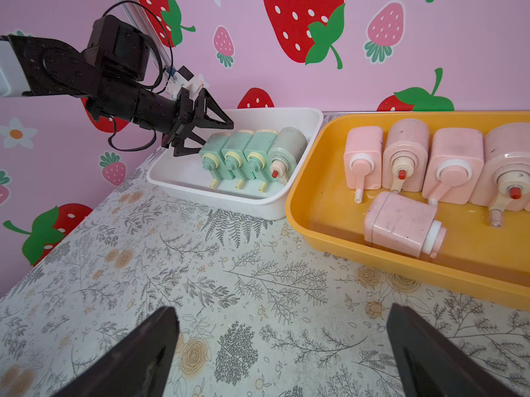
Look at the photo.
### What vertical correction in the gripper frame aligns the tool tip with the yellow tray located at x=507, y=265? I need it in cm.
9.5 centimetres down.

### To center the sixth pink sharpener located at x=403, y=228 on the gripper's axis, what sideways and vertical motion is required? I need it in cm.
12.7 centimetres to the right and 4.7 centimetres down.

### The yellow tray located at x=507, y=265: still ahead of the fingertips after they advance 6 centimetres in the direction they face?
Yes.

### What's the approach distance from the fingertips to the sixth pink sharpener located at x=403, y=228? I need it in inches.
5.3 inches.

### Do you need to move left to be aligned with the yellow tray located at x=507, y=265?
No.

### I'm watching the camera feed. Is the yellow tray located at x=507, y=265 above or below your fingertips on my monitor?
Above.

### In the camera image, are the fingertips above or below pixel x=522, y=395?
Above.

